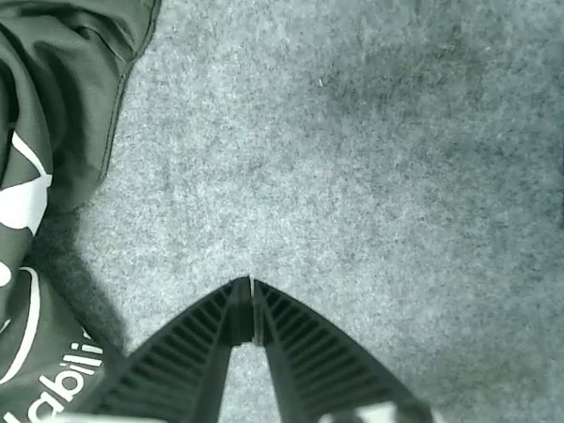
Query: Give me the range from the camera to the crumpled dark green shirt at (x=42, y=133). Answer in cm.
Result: 17.0
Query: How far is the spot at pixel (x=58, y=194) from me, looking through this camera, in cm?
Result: 20.0
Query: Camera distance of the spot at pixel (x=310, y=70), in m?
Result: 0.192
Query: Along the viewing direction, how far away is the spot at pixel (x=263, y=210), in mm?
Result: 208
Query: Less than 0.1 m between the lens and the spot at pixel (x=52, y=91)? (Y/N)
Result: N
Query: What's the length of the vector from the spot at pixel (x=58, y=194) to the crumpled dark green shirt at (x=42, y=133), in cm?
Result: 3.9
